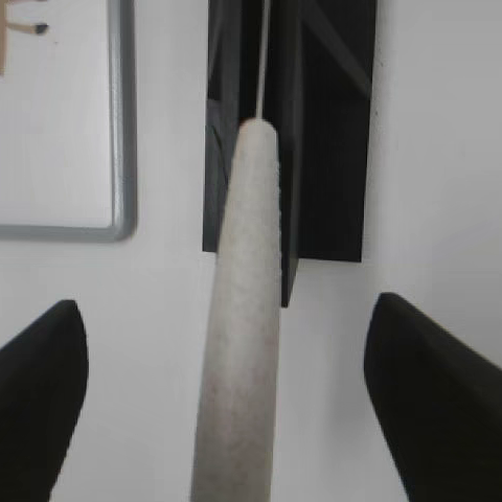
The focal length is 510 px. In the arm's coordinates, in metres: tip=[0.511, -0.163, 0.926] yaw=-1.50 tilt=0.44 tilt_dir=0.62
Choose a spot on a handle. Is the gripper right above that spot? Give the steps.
Handle: at (248, 345)
Where the gripper would land: (228, 339)
Error right in the picture ≈ 0.006 m
Error up in the picture ≈ 0.000 m
Picture right, in the arm's axes = (cos(yaw), sin(yaw)) = (cos(-1.50), sin(-1.50)) = (0.071, -0.997)
Picture up, in the arm's axes = (-sin(yaw), cos(yaw)) = (0.997, 0.071)
Move = error right · picture right + error up · picture up = 0.006 · (0.071, -0.997) + 0.000 · (0.997, 0.071) = (0.000, -0.006) m
New position = tip + move = (0.511, -0.163) + (0.000, -0.006) = (0.511, -0.169) m
Distance to move = √(0.000² + (-0.006)²) = 0.006 m
Lined up (within 0.02 m)? 0.006 < 0.02, so yes
